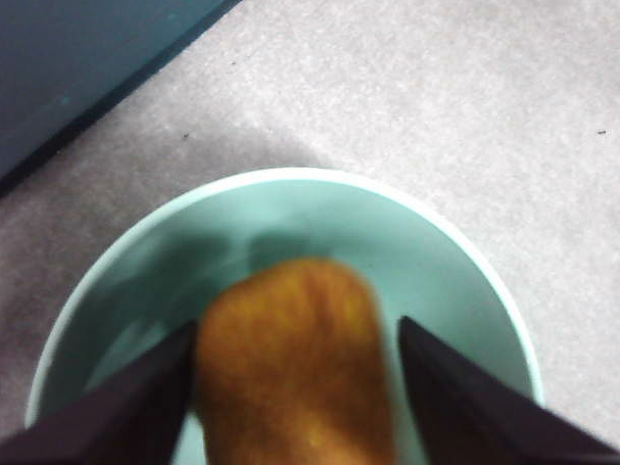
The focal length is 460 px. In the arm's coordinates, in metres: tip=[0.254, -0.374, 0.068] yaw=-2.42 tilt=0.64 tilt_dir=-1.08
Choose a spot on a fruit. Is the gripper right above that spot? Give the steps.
Fruit: pixel (293, 384)
Going straight down, the gripper lands at: (304, 331)
Offset right in the image ≈ -0.006 m
Offset up in the image ≈ -0.012 m
Image right, in the arm's axes = (cos(yaw), sin(yaw)) = (cos(-2.42), sin(-2.42)) = (-0.751, -0.661)
Image up, in the arm's axes = (-sin(yaw), cos(yaw)) = (0.661, -0.751)
Move = offset right × image right + offset up × image up = -0.006 × (-0.751, -0.661) + (-0.012) × (0.661, -0.751) = (-0.003, 0.013) m
Target = tip + move = (0.254, -0.374) + (-0.003, 0.013) = (0.251, -0.361) m
Distance to move = √((-0.003)² + 0.013²) = 0.013 m
Lined up (within 0.02 m)? 0.013 < 0.02, so yes
